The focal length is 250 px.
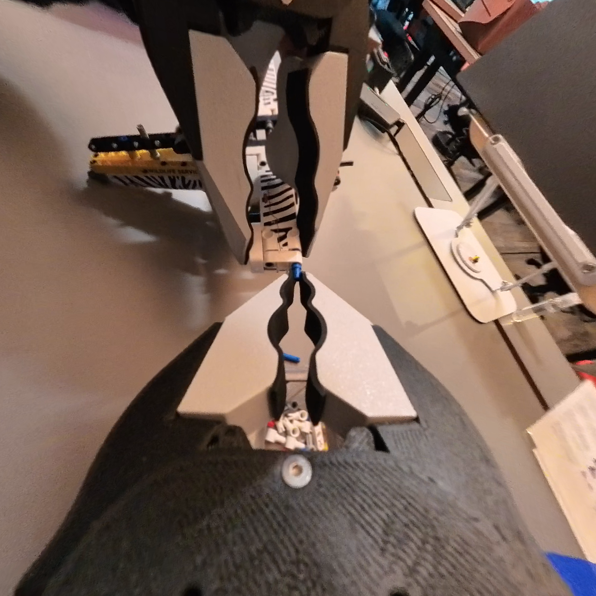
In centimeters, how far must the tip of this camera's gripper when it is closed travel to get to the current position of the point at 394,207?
34.6

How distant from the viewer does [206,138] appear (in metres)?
0.105

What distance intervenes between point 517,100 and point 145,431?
504 mm

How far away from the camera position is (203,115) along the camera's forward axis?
10.1 centimetres

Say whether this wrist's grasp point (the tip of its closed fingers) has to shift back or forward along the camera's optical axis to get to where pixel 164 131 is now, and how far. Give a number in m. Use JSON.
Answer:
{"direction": "forward", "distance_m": 0.119}

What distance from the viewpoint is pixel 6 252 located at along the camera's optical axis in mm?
168

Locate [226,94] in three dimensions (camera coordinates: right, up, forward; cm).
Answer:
(-2.9, 8.2, 10.1)

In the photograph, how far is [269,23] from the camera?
0.110 metres

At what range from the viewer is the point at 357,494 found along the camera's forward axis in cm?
4.7

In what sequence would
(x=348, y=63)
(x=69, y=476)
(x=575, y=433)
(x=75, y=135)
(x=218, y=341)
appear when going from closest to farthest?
(x=218, y=341) < (x=348, y=63) < (x=69, y=476) < (x=75, y=135) < (x=575, y=433)

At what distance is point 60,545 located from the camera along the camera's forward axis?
4.3 centimetres

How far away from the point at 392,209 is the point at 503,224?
3.135 meters

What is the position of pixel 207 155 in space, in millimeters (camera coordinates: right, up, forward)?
(-39, 62, 109)

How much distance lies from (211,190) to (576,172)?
0.404m

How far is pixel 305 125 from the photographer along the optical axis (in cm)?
12.6

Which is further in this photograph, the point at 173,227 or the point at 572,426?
the point at 572,426

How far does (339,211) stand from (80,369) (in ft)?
1.060

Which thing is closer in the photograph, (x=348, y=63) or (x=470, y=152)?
(x=348, y=63)

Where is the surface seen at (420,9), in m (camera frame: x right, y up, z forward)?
(0.871, 2.052, 1.778)

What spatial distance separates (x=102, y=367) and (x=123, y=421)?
13.6cm

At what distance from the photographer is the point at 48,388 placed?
15.0 centimetres

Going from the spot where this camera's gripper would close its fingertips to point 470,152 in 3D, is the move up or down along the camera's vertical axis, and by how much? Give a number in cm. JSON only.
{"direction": "up", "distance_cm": 99.1}

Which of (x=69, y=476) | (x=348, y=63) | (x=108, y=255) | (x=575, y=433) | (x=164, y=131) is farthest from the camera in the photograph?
(x=575, y=433)

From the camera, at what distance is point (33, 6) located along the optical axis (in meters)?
0.260

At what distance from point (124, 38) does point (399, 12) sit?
3350 millimetres

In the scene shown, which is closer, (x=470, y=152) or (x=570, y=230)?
(x=570, y=230)

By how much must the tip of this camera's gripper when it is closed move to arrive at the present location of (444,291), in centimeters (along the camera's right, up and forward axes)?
(22.5, -0.4, 23.2)
